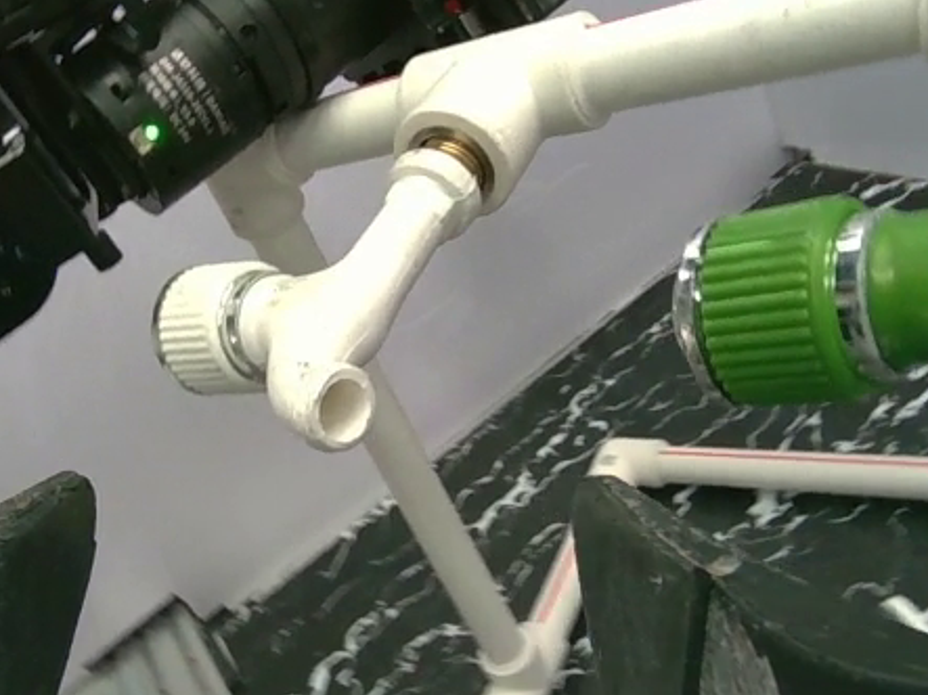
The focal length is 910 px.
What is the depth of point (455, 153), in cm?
25.5
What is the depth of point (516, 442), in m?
0.751
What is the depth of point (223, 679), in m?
0.687
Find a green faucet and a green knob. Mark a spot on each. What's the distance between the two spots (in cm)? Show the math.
Green faucet: pixel (836, 294), depth ~ 15.1 cm
Green knob: pixel (780, 315), depth ~ 15.5 cm
Offset across the image ~ 0.8 cm
Depth offset = 15.5 - 15.1 = 0.4 cm
Distance = sqrt(offset across the image**2 + depth offset**2) = sqrt(0.8**2 + 0.4**2) = 0.9 cm
